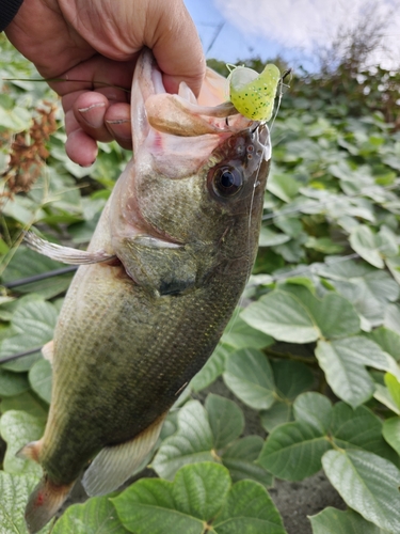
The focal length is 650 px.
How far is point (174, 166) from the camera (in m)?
0.36
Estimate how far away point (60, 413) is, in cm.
39.2
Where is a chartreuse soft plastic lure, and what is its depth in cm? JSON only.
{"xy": [254, 91], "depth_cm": 31.5}
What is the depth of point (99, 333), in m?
0.37
